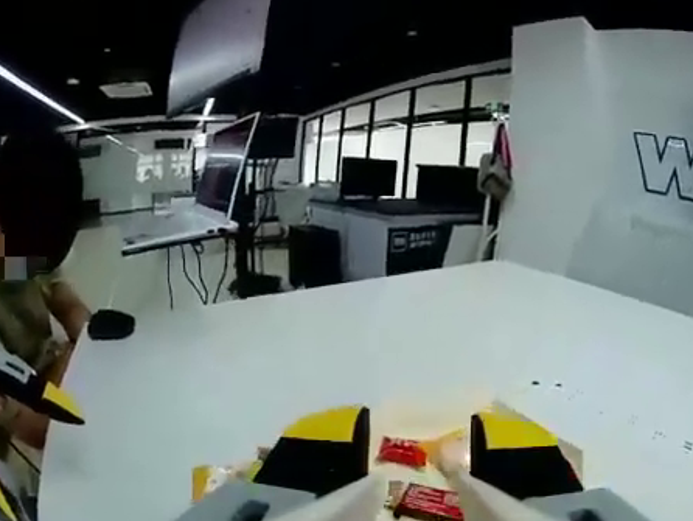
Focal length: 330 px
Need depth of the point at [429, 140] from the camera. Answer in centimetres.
368 cm from the camera.
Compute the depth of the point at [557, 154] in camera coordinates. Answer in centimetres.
Somewhere near 194 cm.
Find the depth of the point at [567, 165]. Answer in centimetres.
It's about 189 cm away.
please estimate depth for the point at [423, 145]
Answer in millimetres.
The camera is 3775 mm from the point at [423, 145].
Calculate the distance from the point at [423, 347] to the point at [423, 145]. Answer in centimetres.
I'd say 374 cm.
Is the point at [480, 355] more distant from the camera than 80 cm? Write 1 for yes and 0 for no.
0
